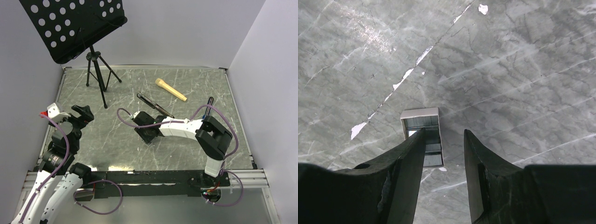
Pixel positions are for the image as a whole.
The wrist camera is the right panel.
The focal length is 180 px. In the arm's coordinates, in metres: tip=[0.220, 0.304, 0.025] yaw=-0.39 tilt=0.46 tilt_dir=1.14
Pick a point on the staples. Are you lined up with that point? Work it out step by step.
Staples: pixel (420, 122)
Where the gripper would land: (444, 126)
Error right in the image ≈ -0.019 m
Error up in the image ≈ 0.009 m
Image right, in the arm's axes = (cos(yaw), sin(yaw)) = (cos(-0.39), sin(-0.39)) = (0.925, -0.380)
Image up, in the arm's axes = (-sin(yaw), cos(yaw)) = (0.380, 0.925)
Move = error right · image right + error up · image up = -0.019 · (0.925, -0.380) + 0.009 · (0.380, 0.925) = (-0.014, 0.016) m
Target = tip + move = (0.220, 0.304) + (-0.014, 0.016) = (0.206, 0.320) m
Length of the move = √((-0.014)² + 0.016²) = 0.021 m
Lined up (within 0.02 m)? 0.021 ≥ 0.02, so no
